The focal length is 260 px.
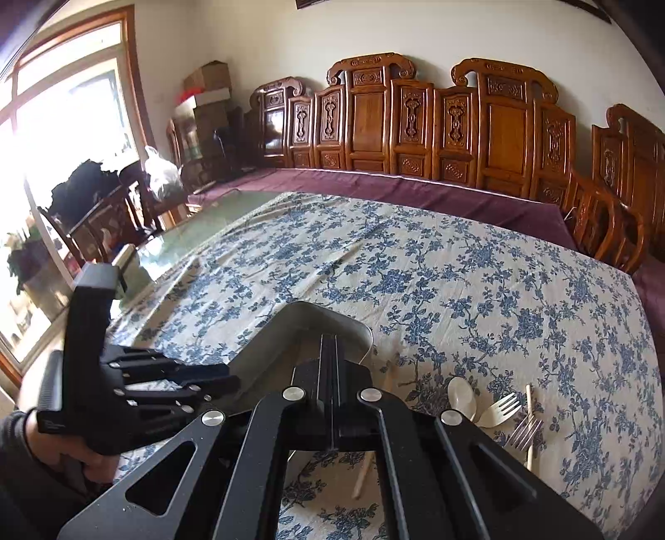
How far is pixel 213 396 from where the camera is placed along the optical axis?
17.9 centimetres

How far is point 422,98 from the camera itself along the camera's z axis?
3.073 feet

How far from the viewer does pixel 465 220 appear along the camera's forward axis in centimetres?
52.7

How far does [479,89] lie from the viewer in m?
0.757

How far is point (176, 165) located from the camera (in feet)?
4.970

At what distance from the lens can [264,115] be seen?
1.504 m

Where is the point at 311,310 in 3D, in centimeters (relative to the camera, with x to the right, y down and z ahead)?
(-2.4, 3.7, 31.4)

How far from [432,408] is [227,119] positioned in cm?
216.0

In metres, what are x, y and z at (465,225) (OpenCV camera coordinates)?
(0.303, -0.123, 0.511)

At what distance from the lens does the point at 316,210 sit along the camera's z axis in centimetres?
65.7

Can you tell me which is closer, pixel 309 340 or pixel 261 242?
pixel 309 340

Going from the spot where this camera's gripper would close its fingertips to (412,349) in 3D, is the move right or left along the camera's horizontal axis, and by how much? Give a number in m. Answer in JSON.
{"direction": "right", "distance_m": 0.101}

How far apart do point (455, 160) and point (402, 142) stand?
0.279 m

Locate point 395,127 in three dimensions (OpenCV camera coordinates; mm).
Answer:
(319, -763, 1086)

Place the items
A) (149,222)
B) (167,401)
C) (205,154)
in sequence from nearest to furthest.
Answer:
(167,401) → (149,222) → (205,154)

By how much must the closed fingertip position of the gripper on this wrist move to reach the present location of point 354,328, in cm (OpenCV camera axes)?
(2.5, 1.8, 15.8)

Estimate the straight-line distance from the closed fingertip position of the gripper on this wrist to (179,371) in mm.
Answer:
147

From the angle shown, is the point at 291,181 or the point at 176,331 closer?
the point at 176,331

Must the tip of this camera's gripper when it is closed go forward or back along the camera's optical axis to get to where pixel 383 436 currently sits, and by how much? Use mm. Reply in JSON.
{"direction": "back", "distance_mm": 69}

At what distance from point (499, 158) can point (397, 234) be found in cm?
83.1

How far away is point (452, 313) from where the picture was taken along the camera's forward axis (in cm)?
33.4

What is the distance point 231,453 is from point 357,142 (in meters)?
1.434

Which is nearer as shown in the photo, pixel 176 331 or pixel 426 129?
pixel 176 331

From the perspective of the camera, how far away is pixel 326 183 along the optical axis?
1.162 m

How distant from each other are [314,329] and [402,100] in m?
1.218

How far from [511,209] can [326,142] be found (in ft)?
3.453

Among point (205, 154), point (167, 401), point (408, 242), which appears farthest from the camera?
point (205, 154)
